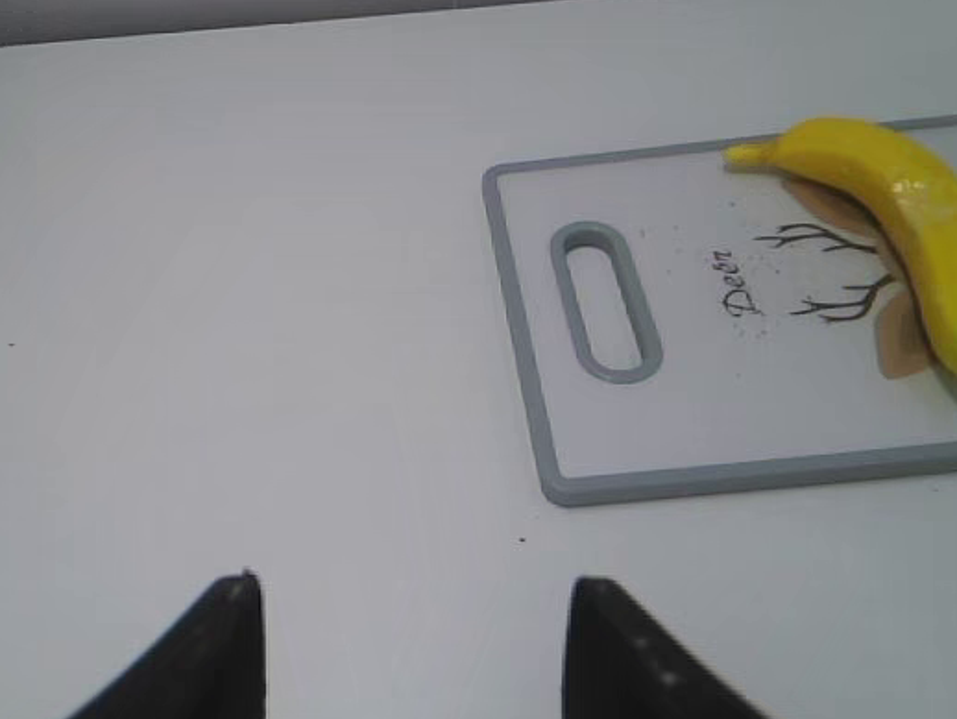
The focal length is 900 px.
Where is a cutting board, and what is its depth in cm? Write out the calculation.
Pixel: (693, 313)
Endpoints: (511, 341), (908, 297)
Size in pixels = √((908 − 511)² + (341 − 297)²) = 399 px
Actual size ≈ 18.9 cm
Depth = focal length × actual size ÷ size in pixels = 900 × 18.9 ÷ 399 = 42.6 cm
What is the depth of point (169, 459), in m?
0.423
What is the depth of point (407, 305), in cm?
47.1
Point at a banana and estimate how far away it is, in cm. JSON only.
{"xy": [932, 219], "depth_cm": 42.8}
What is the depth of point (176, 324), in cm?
47.8
